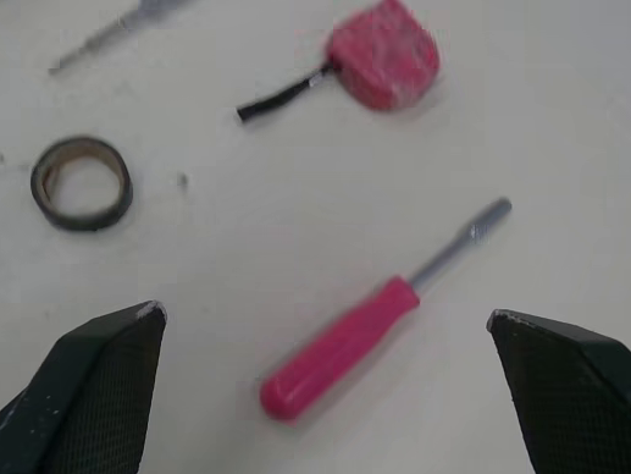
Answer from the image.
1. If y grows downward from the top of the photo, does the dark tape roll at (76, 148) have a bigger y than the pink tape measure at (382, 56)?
yes
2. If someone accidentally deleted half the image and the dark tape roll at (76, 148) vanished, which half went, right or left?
left
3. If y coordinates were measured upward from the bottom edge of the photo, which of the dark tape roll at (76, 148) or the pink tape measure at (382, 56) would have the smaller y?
the dark tape roll
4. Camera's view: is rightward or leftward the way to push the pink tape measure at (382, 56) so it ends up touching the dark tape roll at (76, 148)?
leftward
